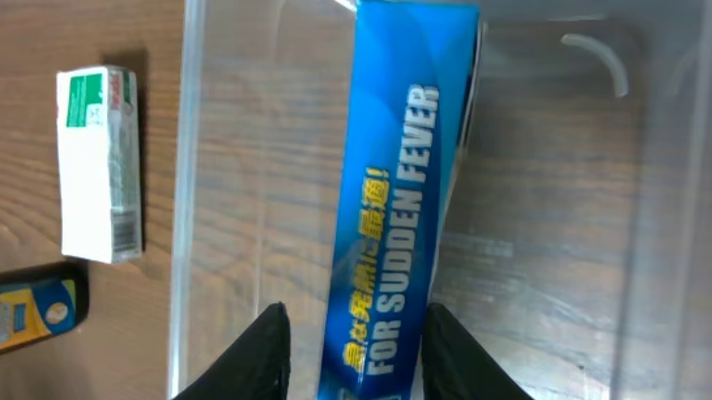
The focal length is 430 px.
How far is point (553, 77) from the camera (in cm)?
16.6
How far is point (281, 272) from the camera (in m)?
0.23
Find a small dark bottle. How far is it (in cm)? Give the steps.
Location: (21, 306)
Edge pixels: (6, 271), (19, 346)
Size in the image = √((19 − 6)² + (346 − 271)²) = 76 px
Actual size ≈ 4.9 cm
Distance from the camera = focal length × actual size ÷ size in the image = 430 × 4.9 ÷ 76 = 27.7 cm
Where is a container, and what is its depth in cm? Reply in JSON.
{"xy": [608, 273], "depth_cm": 16.0}
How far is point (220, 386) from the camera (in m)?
0.06
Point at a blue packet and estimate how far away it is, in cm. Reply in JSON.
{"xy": [416, 46], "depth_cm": 7.7}
